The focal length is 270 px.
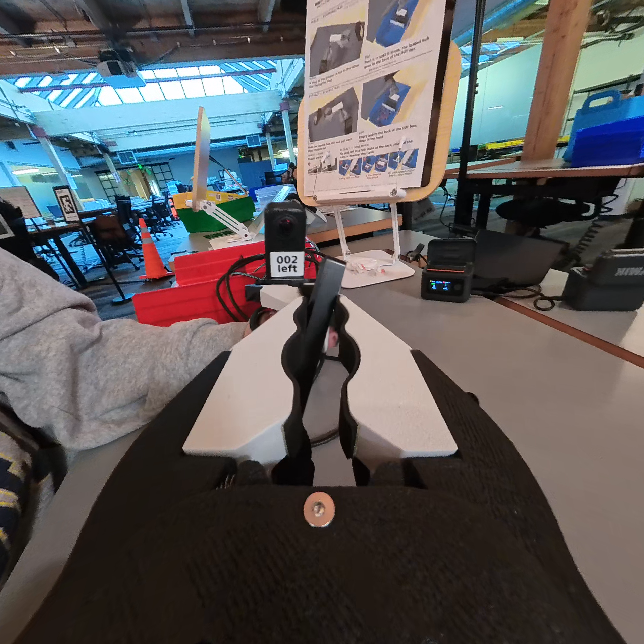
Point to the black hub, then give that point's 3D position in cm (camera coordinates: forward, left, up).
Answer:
(325,292), at (13.5, -0.2, 1.4)

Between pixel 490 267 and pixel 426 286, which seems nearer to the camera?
pixel 426 286

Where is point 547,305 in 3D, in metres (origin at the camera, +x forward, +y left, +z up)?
(0.403, -0.336, 0.025)

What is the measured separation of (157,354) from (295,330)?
277 millimetres

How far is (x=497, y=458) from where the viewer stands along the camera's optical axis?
62 millimetres

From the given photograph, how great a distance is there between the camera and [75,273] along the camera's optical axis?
3520 millimetres

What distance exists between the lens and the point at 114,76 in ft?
14.005

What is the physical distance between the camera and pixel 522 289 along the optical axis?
454mm

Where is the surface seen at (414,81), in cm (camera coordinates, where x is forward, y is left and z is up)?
(45.4, -15.6, 40.3)

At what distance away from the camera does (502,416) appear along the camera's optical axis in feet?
0.829

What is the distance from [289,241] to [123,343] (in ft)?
0.748

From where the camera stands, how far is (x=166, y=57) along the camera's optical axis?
14.708 feet

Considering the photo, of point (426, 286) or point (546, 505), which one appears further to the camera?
point (426, 286)

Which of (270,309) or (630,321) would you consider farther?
(630,321)

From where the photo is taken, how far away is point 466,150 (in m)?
1.810

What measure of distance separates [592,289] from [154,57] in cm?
671.0

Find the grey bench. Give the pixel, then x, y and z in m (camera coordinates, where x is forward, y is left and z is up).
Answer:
(488, 383), at (0.289, -0.178, -0.066)

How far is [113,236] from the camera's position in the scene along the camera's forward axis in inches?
152.38

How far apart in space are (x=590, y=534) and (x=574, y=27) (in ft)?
10.431
